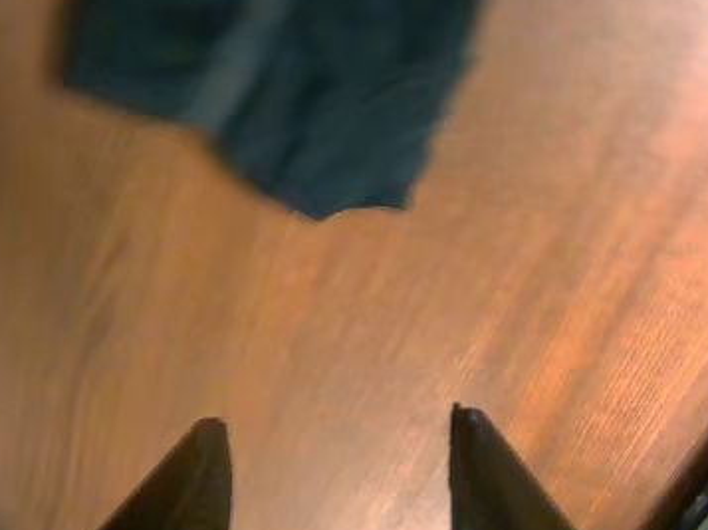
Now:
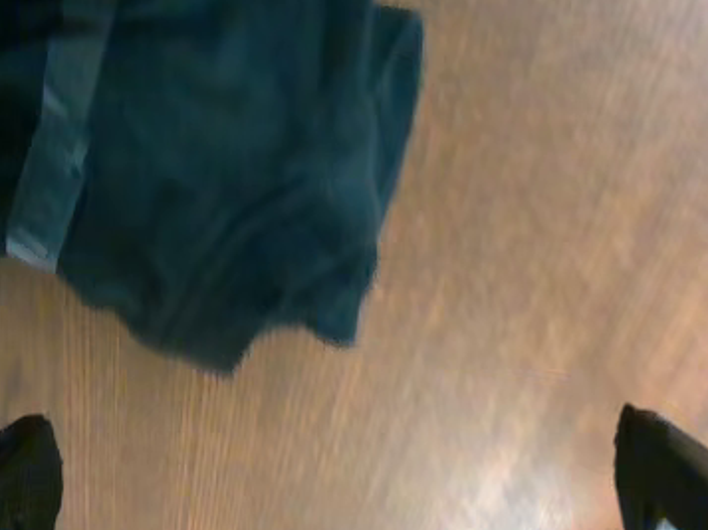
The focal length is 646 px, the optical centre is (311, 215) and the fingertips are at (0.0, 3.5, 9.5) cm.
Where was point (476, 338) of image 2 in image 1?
[483, 226]
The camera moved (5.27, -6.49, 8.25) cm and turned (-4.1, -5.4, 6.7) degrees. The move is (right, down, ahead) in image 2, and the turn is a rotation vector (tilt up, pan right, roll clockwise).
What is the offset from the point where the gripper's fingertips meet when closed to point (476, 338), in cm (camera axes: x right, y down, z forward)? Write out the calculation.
Same point in image 1: (483, 226)
Lens distortion: small
Corrected for the turn = (483, 226) rotated by (4.1, 5.4, -6.7) degrees = (548, 155)
Parallax in y = 155 - 338 = -183 px
Pixels from centre = 155 - 215 = -60 px
Depth = (focal length × move down - pixels from centre × move ahead) / parallax = (646 × (-6.49) - (-60) × 8.25) / (-183) = (-4192.54 - (-495)) / (-183) = -3697.54 / (-183) = 20.2 cm
Right of the camera = (x - centre x) × depth / focal length = (476 - 311) × 20.2 / 646 = 5.2 cm
Down from the camera = (y - centre y) × depth / focal length = (338 - 215) × 20.2 / 646 = 3.8 cm
Offset = (right, down, depth) - fingertips = (5.2, 3.8, 20.2) - (0.0, 3.5, 9.5) = (5.2, 0.3, 10.7) cm
Between the fingers? no
